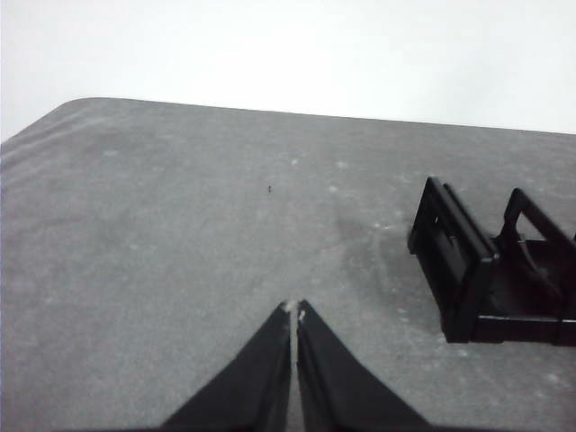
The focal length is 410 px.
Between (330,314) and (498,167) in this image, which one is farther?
(498,167)

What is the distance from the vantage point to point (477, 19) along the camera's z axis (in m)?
0.64

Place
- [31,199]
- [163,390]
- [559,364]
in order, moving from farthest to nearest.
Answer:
1. [31,199]
2. [559,364]
3. [163,390]

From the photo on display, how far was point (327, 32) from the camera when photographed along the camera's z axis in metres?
0.66

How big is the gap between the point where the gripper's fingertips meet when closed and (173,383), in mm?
174

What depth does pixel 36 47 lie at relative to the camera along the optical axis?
26.83 inches

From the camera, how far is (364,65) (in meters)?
0.68

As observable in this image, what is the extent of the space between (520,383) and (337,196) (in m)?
0.27

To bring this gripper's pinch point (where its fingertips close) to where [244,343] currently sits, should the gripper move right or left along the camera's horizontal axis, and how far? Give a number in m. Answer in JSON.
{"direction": "left", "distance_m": 0.037}

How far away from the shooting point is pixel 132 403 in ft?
0.81

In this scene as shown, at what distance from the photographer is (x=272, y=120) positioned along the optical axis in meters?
0.69

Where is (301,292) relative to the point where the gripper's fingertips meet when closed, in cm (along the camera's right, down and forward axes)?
(0.4, 3.4, 21.4)

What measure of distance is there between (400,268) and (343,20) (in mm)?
449

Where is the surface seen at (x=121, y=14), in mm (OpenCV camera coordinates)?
(-274, -320, 652)

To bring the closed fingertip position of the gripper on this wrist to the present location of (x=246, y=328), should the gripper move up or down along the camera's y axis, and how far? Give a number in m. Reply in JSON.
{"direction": "down", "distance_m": 0.053}

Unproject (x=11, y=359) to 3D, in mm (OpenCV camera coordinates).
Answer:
(-184, 93, 265)

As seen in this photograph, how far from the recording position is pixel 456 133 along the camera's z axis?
0.70 meters

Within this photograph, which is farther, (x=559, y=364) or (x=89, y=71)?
(x=89, y=71)

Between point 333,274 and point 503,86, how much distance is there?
1.759ft

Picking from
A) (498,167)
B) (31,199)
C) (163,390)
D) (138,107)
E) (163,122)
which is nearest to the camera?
(163,390)

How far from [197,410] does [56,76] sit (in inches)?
31.41

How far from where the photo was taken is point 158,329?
0.29 meters

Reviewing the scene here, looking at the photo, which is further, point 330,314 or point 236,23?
point 236,23

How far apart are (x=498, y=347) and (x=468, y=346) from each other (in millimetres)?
23

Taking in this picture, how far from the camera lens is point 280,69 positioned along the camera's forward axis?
69.0 cm

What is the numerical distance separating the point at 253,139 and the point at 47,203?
0.29m

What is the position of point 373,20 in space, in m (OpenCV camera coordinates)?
(0.124, -0.309, 0.645)
